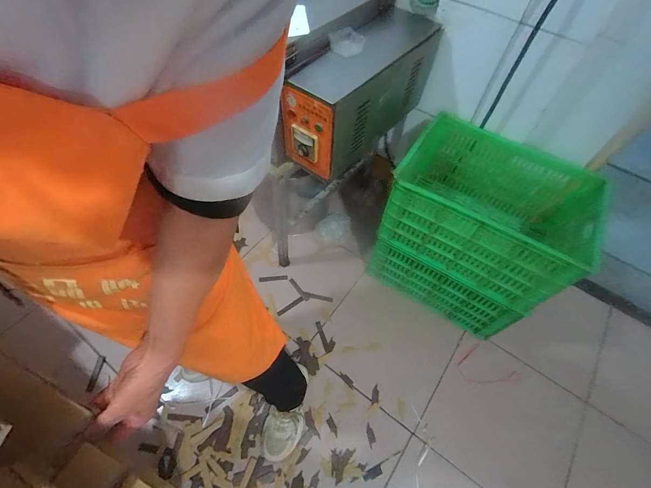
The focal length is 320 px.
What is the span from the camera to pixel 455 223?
0.82 metres

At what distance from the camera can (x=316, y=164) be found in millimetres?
791

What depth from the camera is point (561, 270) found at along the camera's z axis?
2.475 ft

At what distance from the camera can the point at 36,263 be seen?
346mm

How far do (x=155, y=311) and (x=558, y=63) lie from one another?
970 mm

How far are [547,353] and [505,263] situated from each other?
21.12 inches

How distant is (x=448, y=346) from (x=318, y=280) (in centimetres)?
50.1

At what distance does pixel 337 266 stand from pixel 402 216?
1.370 ft

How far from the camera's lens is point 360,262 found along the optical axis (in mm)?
1263

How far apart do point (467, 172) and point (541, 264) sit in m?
0.42

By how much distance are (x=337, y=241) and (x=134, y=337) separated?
86.2 cm

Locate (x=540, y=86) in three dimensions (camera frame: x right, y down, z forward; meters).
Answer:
(0.549, -0.401, 0.825)

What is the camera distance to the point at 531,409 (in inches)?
42.12

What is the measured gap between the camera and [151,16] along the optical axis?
0.14 metres

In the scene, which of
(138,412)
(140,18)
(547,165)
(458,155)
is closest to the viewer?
(140,18)

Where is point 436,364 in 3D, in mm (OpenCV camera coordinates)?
(364, 396, 1062)

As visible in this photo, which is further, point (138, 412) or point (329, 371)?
point (329, 371)

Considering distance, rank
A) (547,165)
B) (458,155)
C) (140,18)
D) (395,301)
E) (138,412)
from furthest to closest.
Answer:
(395,301)
(458,155)
(547,165)
(138,412)
(140,18)

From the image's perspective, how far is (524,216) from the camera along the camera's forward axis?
1.02m

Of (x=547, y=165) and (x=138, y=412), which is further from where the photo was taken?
(x=547, y=165)

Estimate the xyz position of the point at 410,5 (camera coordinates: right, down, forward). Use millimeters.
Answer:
(220, -615, 832)

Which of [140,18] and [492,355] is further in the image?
[492,355]

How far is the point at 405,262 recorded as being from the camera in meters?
1.07
